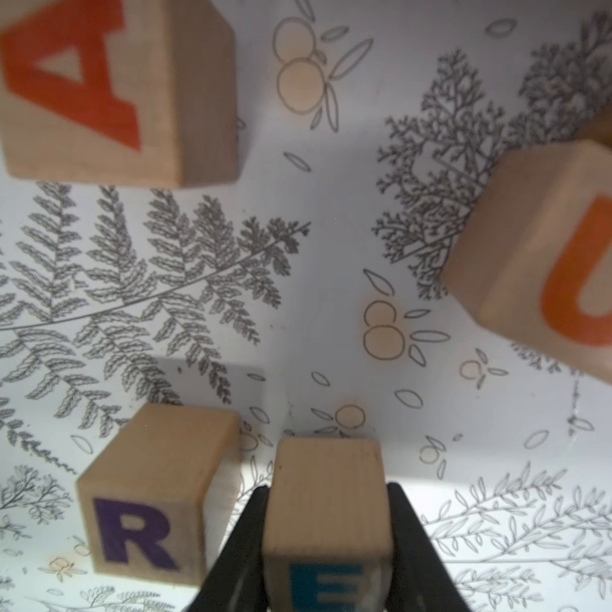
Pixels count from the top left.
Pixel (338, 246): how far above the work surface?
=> 0.0 cm
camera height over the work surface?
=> 8.4 cm
